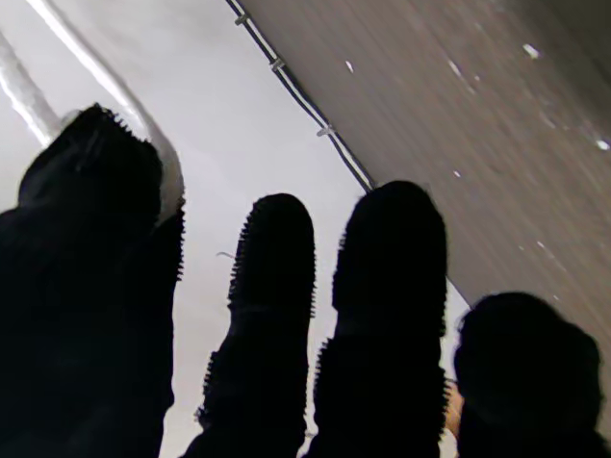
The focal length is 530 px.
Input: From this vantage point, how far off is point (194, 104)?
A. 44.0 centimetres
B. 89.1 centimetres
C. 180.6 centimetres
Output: A.
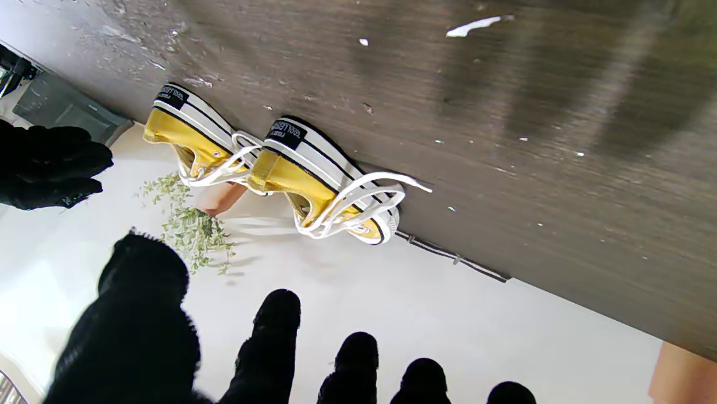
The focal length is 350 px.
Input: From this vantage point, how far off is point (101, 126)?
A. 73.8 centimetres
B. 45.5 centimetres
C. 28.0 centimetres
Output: A.
